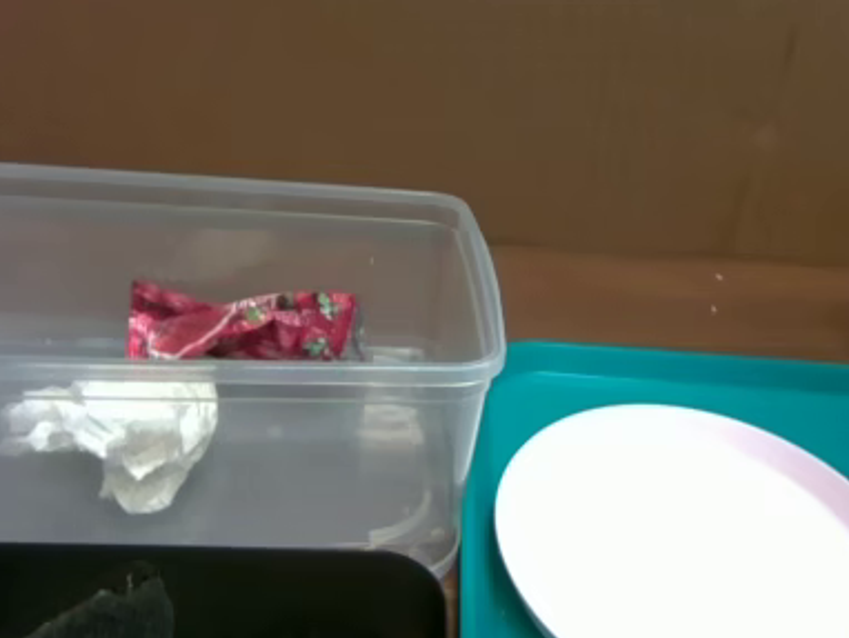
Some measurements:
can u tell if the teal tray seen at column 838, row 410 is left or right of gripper Right, no doubt.
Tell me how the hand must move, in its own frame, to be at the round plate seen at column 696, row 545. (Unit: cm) Move 8.3 centimeters to the right, 15.4 centimeters down and 18.7 centimeters forward.
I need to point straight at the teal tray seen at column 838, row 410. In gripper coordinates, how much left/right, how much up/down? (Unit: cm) To center the teal tray seen at column 838, row 410 on the tool axis, the gripper moves 20.5 centimeters to the right and 16.4 centimeters down.
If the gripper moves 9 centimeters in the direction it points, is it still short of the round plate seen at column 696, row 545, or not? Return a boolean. True
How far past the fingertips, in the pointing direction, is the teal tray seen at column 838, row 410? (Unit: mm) That'd be 323 millimeters.
